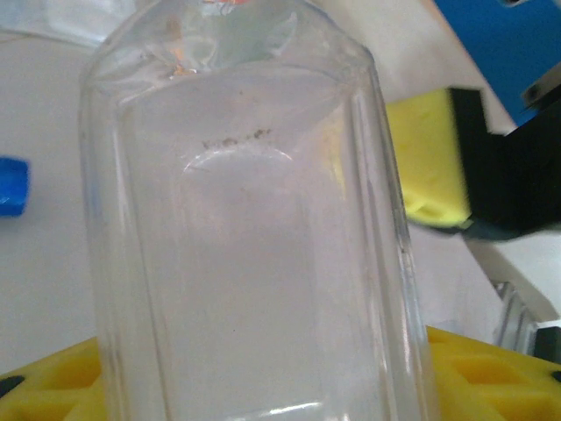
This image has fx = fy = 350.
[INFO] farther from viewpoint point (508,215) vs point (14,84): Point (14,84)
[INFO] camera depth of point (513,329): 50 cm
[INFO] dist point (513,329) to point (508,215): 48 cm
[INFO] foreground pick, point (445,103) vs point (495,379): Point (495,379)
[INFO] distance to point (425,235) minus distance to point (98,353): 39 cm
[INFO] dist point (98,353) to point (495,379): 8 cm
[INFO] point (445,103) / point (14,84) distance: 25 cm
